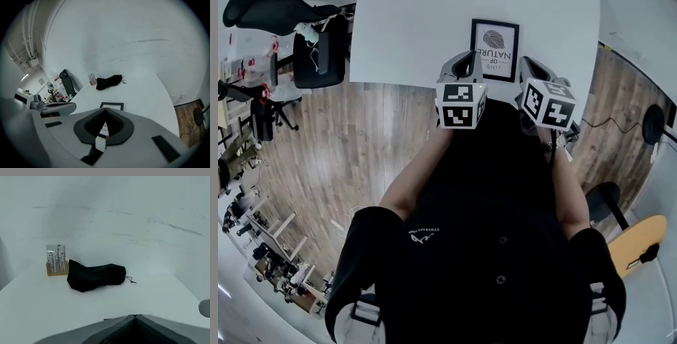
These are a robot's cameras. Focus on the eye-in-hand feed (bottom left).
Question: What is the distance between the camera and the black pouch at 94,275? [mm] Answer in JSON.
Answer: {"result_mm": 463}

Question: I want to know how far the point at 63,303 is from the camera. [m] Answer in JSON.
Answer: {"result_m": 0.348}

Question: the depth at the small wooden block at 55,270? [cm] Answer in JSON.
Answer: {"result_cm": 51.1}

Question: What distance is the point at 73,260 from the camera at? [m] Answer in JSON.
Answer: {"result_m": 0.586}

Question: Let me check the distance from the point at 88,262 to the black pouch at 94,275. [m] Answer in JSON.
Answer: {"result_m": 0.143}

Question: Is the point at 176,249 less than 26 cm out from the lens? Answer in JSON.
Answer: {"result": false}

